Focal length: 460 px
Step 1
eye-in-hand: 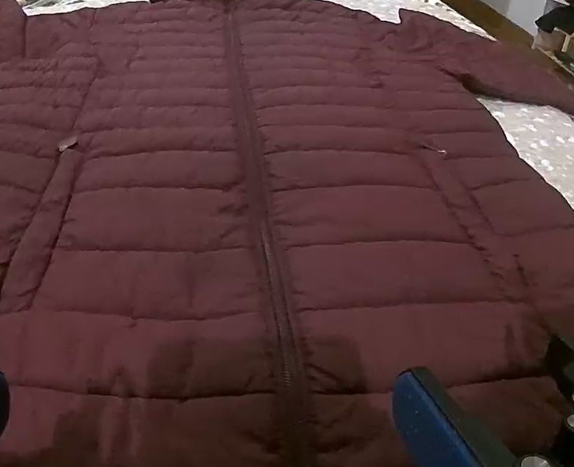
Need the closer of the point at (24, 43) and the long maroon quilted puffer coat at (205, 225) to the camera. The long maroon quilted puffer coat at (205, 225).
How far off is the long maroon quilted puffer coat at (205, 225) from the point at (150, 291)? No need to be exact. About 58mm.
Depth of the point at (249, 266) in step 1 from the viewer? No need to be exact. About 246mm.
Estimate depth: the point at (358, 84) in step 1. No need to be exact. About 426mm.
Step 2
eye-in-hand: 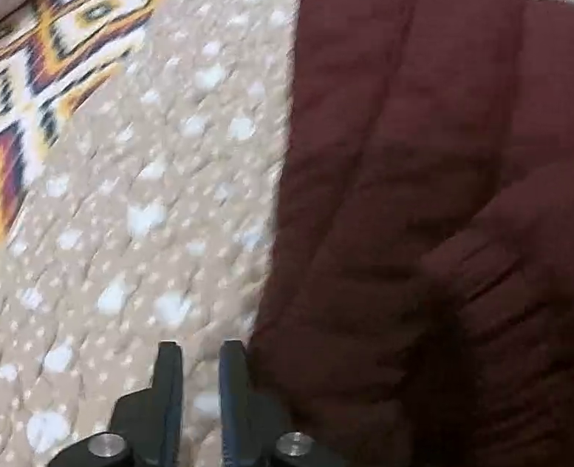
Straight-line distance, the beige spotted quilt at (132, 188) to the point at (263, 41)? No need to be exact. About 121mm.
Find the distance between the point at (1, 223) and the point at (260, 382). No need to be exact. About 176mm.
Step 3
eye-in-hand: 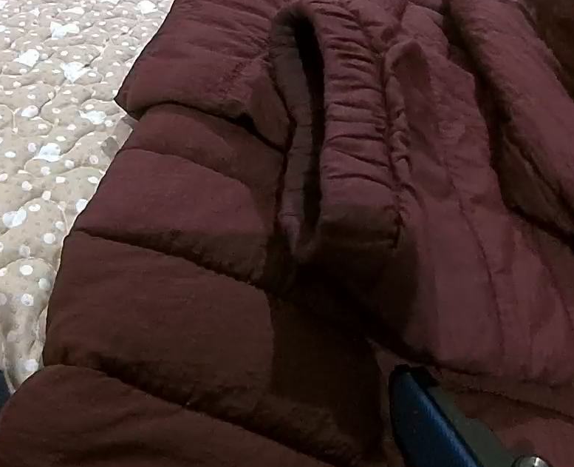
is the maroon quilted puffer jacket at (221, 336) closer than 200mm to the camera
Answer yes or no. Yes.
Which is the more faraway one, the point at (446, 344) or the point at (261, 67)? The point at (261, 67).
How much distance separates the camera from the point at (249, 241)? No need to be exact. About 114mm.
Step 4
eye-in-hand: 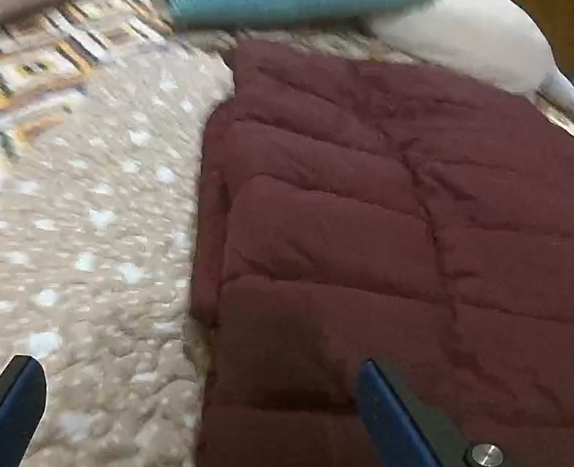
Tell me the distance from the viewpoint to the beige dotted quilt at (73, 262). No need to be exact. About 227mm.
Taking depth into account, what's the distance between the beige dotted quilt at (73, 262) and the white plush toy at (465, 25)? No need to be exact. About 704mm.
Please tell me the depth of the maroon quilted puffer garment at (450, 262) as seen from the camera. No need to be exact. About 194mm.
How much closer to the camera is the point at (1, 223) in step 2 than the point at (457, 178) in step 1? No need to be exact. 127mm.
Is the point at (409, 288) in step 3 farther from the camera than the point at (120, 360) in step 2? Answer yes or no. No.
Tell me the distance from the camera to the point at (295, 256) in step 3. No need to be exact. About 110mm.
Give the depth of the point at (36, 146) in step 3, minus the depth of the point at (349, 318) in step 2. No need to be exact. 41mm.
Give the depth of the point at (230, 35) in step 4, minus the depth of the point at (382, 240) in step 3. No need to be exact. 483mm.
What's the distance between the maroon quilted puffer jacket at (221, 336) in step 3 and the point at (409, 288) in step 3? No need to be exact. About 45mm.
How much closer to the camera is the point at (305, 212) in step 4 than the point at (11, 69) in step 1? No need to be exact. 197mm.
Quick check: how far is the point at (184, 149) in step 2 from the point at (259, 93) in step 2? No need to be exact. About 50mm.
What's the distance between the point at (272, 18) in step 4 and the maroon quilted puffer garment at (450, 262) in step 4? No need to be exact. About 506mm.
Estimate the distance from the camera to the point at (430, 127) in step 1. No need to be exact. About 380mm.
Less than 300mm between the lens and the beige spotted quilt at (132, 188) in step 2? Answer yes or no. Yes.
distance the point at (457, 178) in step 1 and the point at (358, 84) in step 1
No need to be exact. About 152mm.
